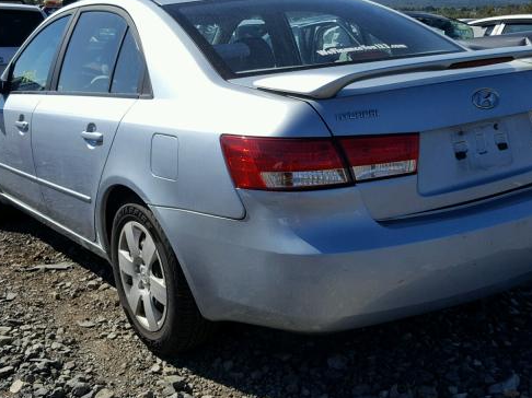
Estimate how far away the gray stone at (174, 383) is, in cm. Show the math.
Edges: (163, 379), (186, 385)
Physical size ≈ 9.7 cm
Apparent size = sqrt((186 - 163)^2 + (385 - 379)^2) = 24 px
Focal length ≈ 750 px
Depth = focal length * physical size / apparent size = 750 * 9.7 / 24 = 303.1 cm
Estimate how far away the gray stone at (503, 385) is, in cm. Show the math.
Edges: (491, 393), (519, 377)
Physical size ≈ 12.4 cm
Apparent size = sqrt((519 - 491)^2 + (393 - 377)^2) = 32 px
Depth = focal length * physical size / apparent size = 750 * 12.4 / 32 = 290.6 cm
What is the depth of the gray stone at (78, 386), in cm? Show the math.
Edges: (66, 385), (90, 385)
Physical size ≈ 9.7 cm
Apparent size = 90 - 66 = 24 px
Depth = focal length * physical size / apparent size = 750 * 9.7 / 24 = 303.1 cm
